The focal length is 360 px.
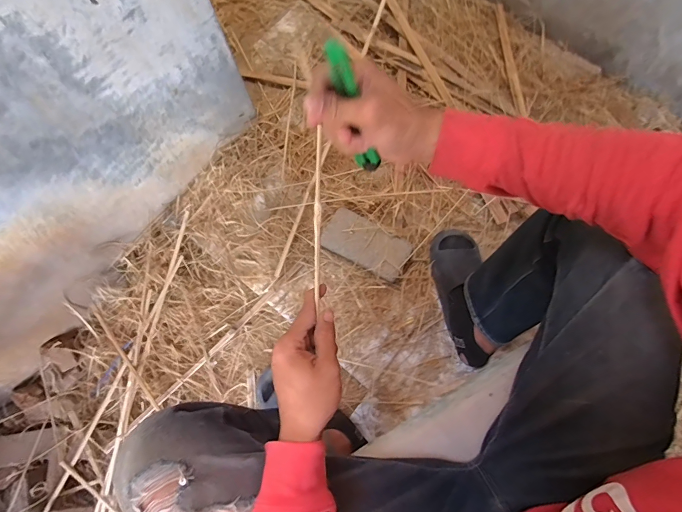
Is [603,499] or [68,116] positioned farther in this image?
[68,116]

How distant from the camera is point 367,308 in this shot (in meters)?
0.861

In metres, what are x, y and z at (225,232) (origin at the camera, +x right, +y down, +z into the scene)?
(-0.300, -0.060, 0.939)

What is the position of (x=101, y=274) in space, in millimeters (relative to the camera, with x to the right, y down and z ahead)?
(-582, 44, 880)

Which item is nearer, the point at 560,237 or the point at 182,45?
the point at 560,237

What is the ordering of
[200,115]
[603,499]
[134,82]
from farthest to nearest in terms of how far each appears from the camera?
[200,115] > [134,82] > [603,499]

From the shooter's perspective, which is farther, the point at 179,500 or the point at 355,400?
the point at 355,400

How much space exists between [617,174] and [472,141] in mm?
119

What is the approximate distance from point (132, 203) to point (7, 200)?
237 mm

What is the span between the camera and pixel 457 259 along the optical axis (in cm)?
83.4

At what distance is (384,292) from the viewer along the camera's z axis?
87.6 centimetres

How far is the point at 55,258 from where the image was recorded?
731mm

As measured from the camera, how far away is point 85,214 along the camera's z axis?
2.422 ft

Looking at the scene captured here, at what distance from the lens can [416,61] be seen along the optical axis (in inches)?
39.62

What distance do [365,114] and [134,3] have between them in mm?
521

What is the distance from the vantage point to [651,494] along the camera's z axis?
26.6 centimetres

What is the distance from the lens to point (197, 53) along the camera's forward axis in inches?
28.27

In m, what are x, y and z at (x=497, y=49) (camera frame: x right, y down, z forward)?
(0.443, -0.582, 1.020)

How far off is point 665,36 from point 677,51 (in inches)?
2.03

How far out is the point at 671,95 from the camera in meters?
0.944

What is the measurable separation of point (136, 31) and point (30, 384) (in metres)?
0.855

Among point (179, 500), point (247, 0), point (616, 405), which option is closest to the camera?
point (179, 500)

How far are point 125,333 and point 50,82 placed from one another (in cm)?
57.1
